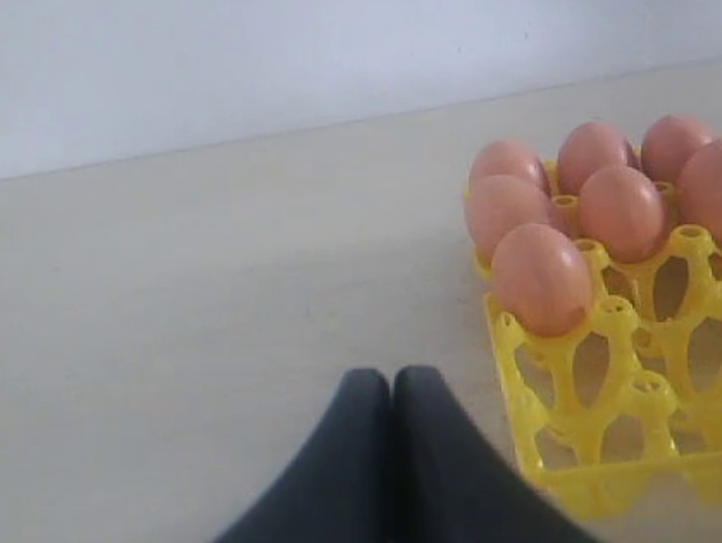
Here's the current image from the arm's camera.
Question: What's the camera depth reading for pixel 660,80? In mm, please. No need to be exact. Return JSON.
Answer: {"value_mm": 654}

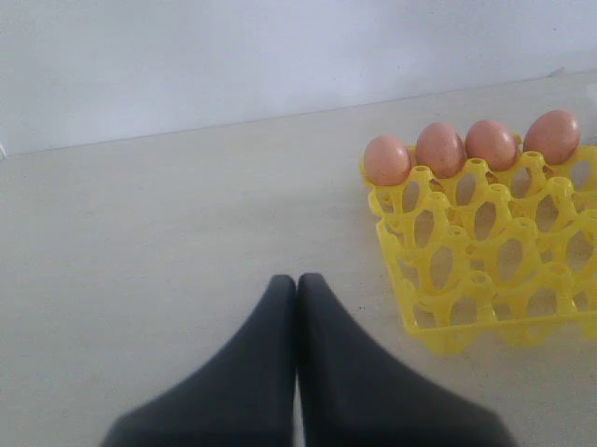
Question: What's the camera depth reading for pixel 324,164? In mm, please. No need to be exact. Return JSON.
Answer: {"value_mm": 450}

